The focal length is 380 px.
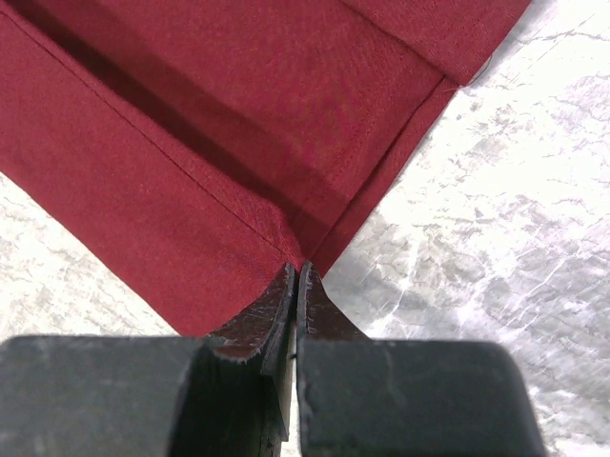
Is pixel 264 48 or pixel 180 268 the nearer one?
pixel 264 48

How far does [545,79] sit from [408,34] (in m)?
0.06

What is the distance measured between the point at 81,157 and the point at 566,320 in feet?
0.87

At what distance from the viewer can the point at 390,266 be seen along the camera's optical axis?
0.19 m

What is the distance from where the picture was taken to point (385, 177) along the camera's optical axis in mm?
180

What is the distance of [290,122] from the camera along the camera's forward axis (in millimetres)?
186

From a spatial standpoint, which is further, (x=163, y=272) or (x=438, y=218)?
(x=163, y=272)

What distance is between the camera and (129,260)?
219mm

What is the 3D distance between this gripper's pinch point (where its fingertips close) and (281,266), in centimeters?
4.5

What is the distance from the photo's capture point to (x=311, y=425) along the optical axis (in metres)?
0.03

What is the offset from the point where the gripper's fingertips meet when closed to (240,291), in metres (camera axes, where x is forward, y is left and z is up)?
(0.052, 0.033, -0.017)

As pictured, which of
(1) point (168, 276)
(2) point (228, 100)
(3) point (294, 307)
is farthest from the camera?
(1) point (168, 276)

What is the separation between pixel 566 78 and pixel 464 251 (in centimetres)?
8.5

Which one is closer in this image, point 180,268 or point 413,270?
point 413,270

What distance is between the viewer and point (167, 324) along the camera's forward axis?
0.748ft

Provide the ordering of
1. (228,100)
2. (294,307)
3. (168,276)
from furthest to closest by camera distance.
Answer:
1. (168,276)
2. (228,100)
3. (294,307)

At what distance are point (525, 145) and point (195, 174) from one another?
158mm

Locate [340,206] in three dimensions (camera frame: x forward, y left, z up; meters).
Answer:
(0.185, -0.014, 0.010)

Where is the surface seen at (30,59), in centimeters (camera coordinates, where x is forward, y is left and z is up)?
(20.7, 15.8, 9.3)

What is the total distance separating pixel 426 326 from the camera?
18.8 cm

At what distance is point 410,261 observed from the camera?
7.28 inches

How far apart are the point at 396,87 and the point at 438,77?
1.9 centimetres

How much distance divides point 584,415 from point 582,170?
116 mm

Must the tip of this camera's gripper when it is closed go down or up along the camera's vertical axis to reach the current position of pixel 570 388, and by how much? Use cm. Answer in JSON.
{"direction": "down", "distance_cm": 5.9}

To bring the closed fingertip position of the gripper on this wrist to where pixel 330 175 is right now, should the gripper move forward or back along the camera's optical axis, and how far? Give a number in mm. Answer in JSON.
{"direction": "forward", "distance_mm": 35}

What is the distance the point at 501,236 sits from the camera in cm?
17.3

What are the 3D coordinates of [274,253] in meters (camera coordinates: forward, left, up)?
(0.192, 0.020, -0.014)
